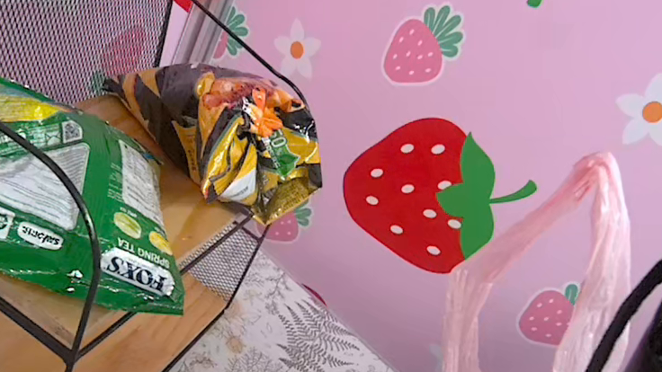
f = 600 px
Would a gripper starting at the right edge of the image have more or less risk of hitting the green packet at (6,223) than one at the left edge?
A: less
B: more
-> A
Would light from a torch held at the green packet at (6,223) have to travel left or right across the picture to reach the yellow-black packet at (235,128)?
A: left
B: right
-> B
